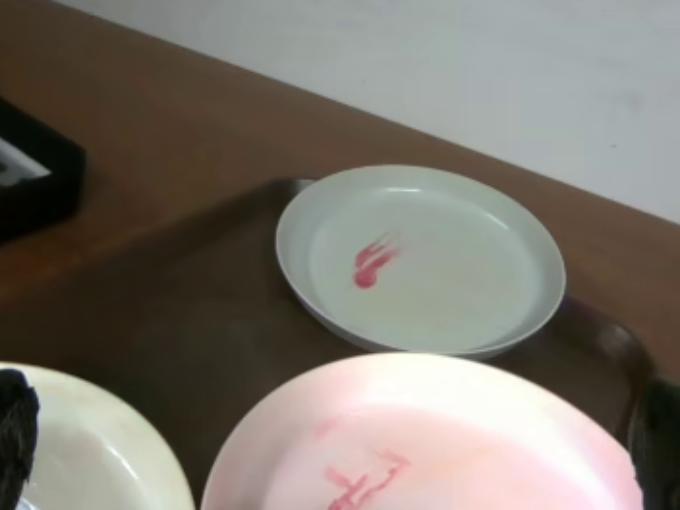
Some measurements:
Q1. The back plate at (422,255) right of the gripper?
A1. yep

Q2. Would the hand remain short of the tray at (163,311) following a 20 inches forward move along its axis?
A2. nope

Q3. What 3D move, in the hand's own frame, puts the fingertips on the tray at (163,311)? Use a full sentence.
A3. Using the gripper's own axes, the move from the fingertips to the tray at (163,311) is 3.9 inches to the left, 6.0 inches down and 8.9 inches forward.

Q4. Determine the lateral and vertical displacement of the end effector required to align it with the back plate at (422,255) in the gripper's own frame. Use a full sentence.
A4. The alignment correction needed for the back plate at (422,255) in the tool frame is 2.4 inches to the right and 6.3 inches down.

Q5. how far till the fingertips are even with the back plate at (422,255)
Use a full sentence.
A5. The approach depth from the fingertips to the back plate at (422,255) is about 11.9 inches.

